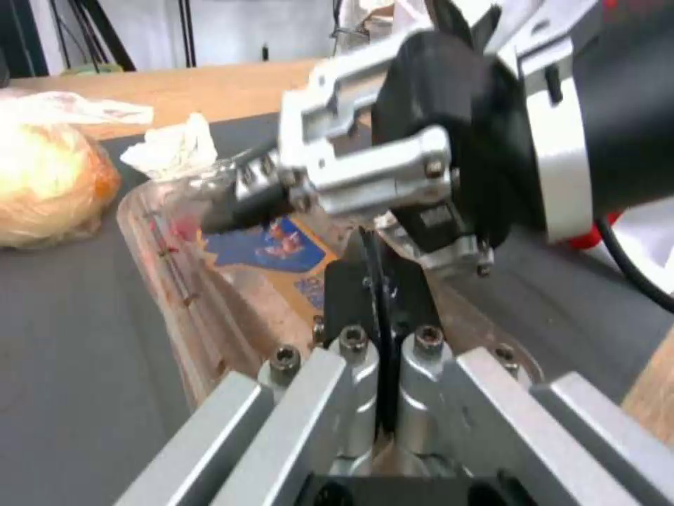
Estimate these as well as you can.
- distance from camera to point (539, 67) (cm)? A rough figure will do.
- 9 cm
- Along the viewing direction, how far away is point (348, 410) (cm)? A rough figure will do.
- 9 cm
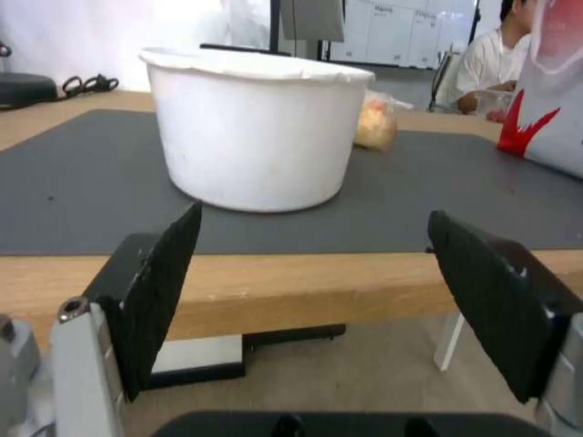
- distance from camera to point (53, 235) (cm)? A rough figure will do.
- 21 cm
- Along the viewing direction, how far away is point (506, 125) (cm)? A rough figure will do.
- 53 cm
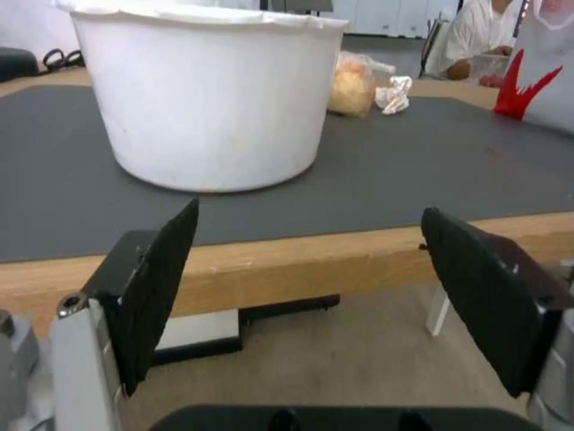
- distance from camera to point (174, 364) (cm)? A rough figure will do.
- 106 cm
- Along the viewing direction, how far away is point (467, 48) (cm)? A rough figure will do.
- 197 cm
